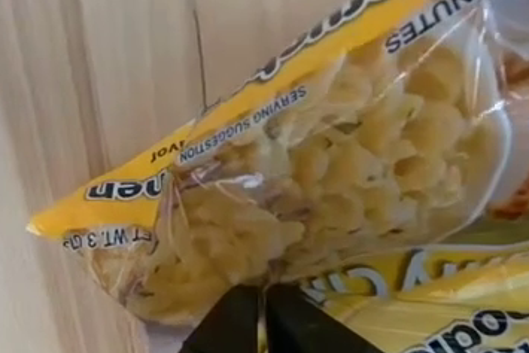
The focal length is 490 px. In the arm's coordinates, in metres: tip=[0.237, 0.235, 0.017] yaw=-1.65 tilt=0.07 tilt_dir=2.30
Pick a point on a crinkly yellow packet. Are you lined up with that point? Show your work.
Crinkly yellow packet: pixel (370, 155)
Going straight down, the gripper lands at: (259, 255)
Offset right in the image ≈ 0.019 m
Offset up in the image ≈ 0.036 m
Image right, in the arm's axes = (cos(yaw), sin(yaw)) = (cos(-1.65), sin(-1.65)) = (-0.079, -0.997)
Image up, in the arm's axes = (-sin(yaw), cos(yaw)) = (0.997, -0.079)
Move = offset right · image right + offset up · image up = 0.019 · (-0.079, -0.997) + 0.036 · (0.997, -0.079) = (0.034, -0.022) m
New position = tip + move = (0.237, 0.235) + (0.034, -0.022) = (0.271, 0.213) m
Distance to move = √(0.034² + (-0.022)²) = 0.040 m
Lined up (within 0.02 m)? 0.040 ≥ 0.02, so no
